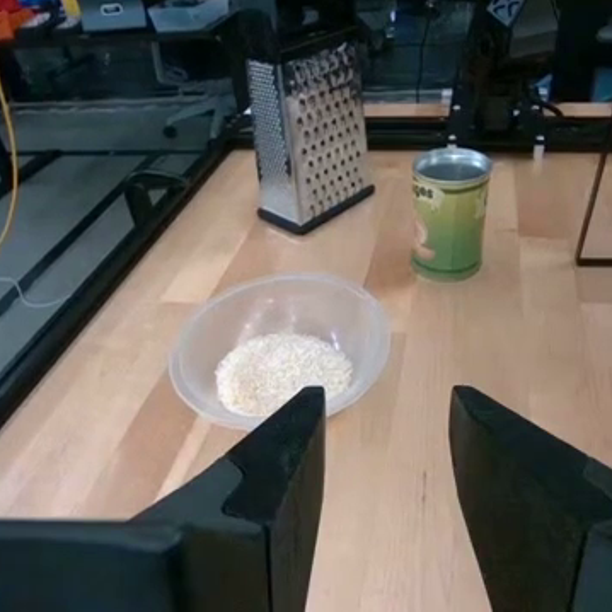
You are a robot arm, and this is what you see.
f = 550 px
Question: How long is a straight line from the fingertips to the green can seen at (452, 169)? Report lengths in m. Leave out the unit.
Answer: 0.408

